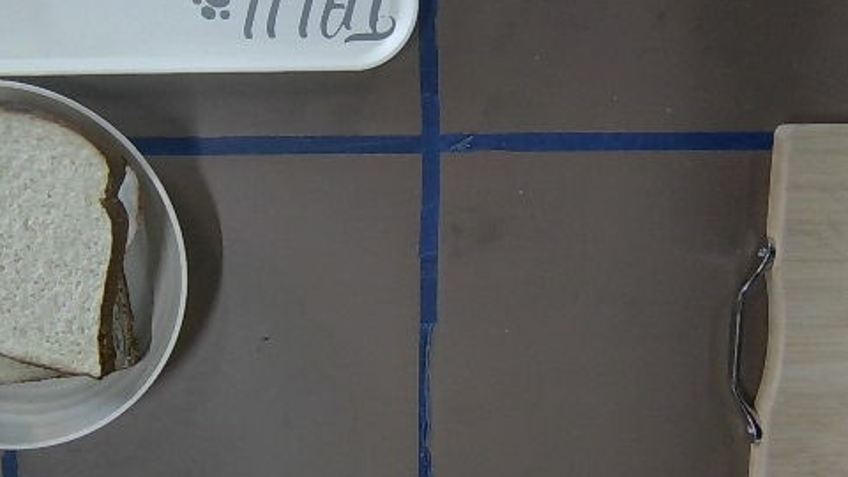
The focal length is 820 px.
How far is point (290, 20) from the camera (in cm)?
43.6
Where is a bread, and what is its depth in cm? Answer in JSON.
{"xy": [22, 241], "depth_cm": 41.6}
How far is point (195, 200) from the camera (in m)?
0.455
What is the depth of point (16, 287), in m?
0.425
